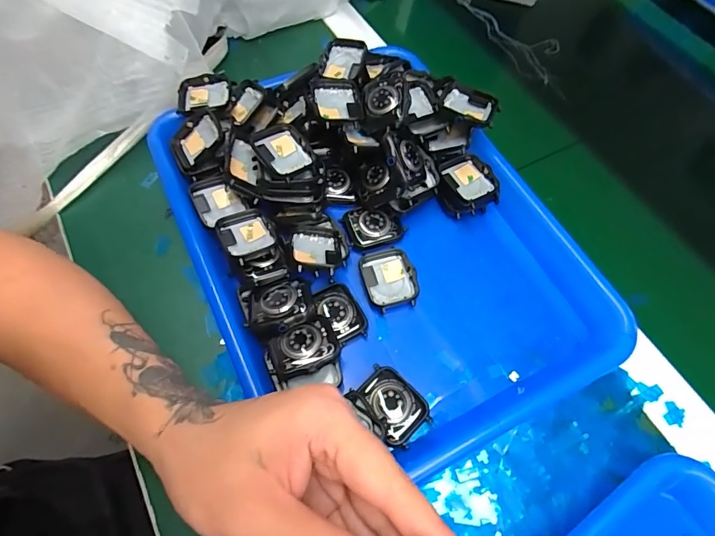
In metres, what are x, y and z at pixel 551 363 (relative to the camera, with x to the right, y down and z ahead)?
(0.131, 0.064, 0.286)

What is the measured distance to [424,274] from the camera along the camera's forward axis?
0.33 m

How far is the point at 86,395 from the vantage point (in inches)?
8.67

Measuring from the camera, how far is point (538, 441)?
269 millimetres

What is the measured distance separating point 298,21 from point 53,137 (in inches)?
10.26

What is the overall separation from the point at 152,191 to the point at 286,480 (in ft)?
0.91

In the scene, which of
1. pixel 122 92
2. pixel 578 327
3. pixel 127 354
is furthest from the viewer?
pixel 122 92

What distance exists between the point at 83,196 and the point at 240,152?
13.5 centimetres

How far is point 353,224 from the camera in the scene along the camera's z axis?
0.33m

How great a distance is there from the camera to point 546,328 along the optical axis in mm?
300

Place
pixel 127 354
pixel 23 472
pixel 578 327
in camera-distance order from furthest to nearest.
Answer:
1. pixel 23 472
2. pixel 578 327
3. pixel 127 354

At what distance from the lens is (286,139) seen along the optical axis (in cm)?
32.2

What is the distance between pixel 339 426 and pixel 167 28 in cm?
31.4

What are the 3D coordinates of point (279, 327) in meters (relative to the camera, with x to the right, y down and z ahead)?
(-0.049, 0.038, 0.269)

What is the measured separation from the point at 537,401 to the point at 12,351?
1.044 ft

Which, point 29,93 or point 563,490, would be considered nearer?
point 563,490

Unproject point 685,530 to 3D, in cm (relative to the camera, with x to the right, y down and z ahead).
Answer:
(19.2, 15.3, 24.8)

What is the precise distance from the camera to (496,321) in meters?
0.31

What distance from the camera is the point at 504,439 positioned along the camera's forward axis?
26.8 cm

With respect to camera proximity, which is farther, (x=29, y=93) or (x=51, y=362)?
(x=29, y=93)

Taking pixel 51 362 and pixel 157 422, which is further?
pixel 51 362

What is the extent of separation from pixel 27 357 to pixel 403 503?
0.760 ft

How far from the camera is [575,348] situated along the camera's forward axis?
0.29 m
